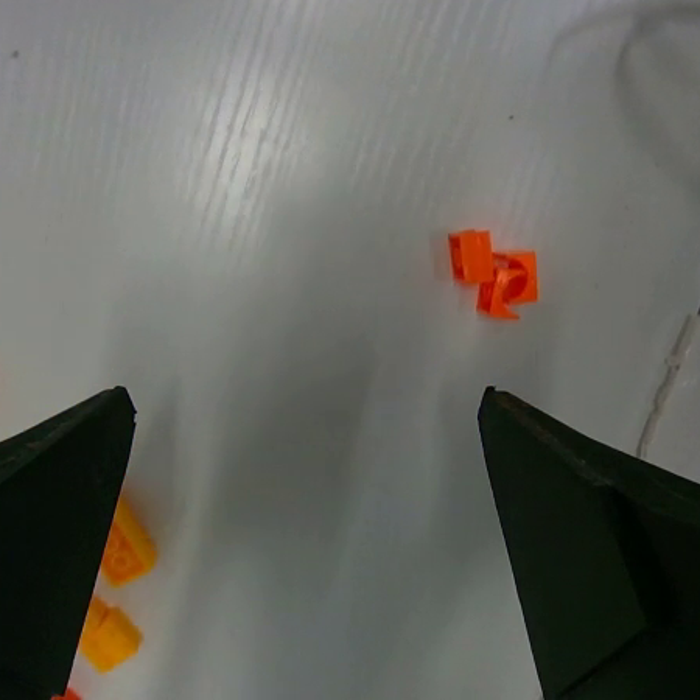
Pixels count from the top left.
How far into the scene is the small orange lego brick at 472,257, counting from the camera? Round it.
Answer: 19 cm.
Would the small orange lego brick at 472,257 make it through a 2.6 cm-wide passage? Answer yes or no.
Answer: Yes.
